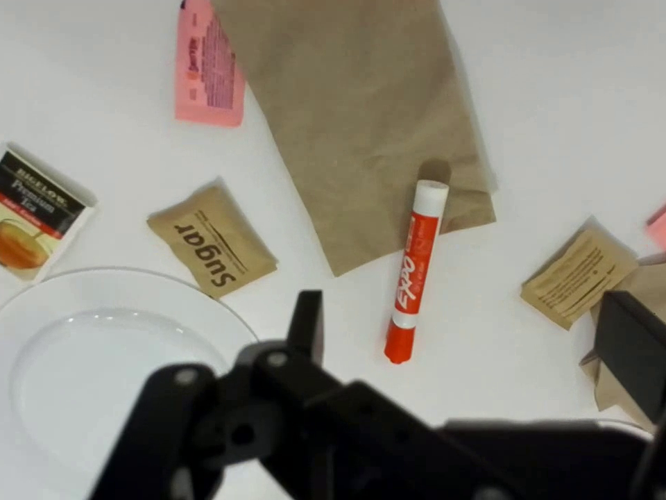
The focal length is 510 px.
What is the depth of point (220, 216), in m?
0.290
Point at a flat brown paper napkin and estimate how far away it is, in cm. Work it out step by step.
Location: (359, 112)
Endpoints: (273, 138), (462, 73)
Span in pixels = √((462 − 273)² + (138 − 73)²) = 200 px
Physical span ≈ 10.9 cm
Depth = focal length × physical span ÷ span in pixels = 510 × 10.9 ÷ 200 = 27.8 cm
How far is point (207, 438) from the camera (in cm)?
10.3
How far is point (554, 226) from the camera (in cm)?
32.2
